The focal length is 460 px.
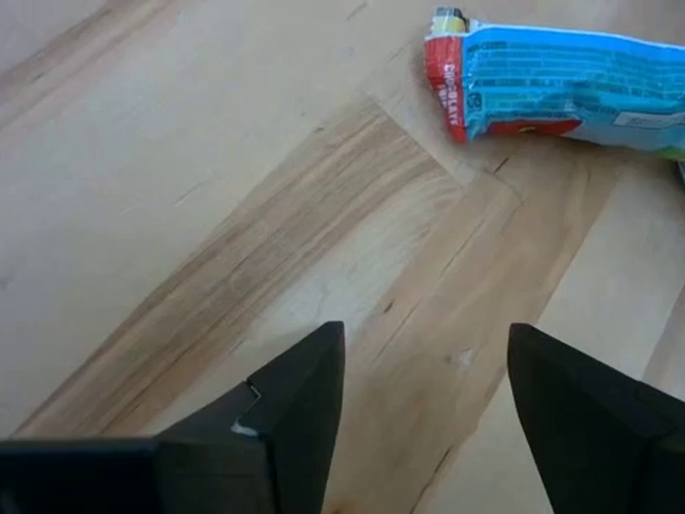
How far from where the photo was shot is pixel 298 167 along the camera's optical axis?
0.410ft

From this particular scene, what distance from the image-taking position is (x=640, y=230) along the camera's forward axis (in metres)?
0.154

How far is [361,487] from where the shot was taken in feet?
0.375

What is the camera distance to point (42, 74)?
112mm

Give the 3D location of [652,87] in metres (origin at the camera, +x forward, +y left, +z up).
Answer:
(0.129, -0.092, 0.050)

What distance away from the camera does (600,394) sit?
6.6 centimetres

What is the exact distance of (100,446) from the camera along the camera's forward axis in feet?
0.121

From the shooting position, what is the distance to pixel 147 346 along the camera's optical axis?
10.8cm

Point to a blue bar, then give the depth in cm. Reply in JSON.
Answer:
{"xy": [610, 93], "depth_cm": 12.8}

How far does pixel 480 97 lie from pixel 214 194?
7.8 cm

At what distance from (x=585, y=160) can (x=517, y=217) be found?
3.8 centimetres

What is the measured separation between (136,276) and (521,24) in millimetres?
146

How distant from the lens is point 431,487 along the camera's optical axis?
11.9 centimetres

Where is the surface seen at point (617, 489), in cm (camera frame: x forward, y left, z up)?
(6.1, -3.9, -3.3)

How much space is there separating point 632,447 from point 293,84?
0.374 feet

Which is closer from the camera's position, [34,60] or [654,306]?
[34,60]

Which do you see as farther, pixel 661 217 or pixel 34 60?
pixel 661 217
